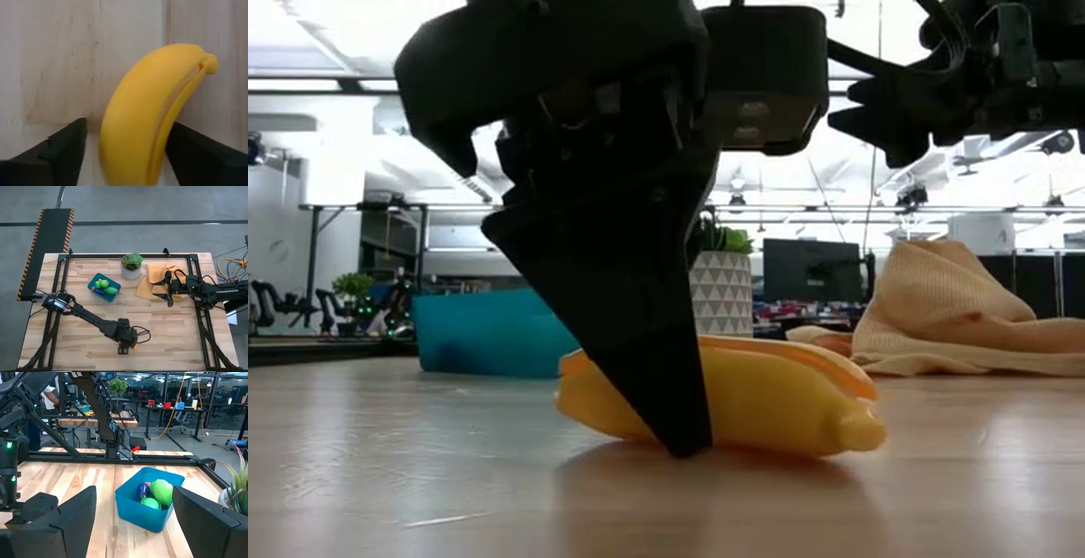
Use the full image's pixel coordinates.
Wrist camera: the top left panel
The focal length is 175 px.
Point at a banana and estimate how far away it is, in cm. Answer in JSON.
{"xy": [150, 114], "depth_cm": 7.8}
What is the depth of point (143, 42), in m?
0.105
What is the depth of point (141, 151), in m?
0.079
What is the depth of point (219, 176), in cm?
5.8
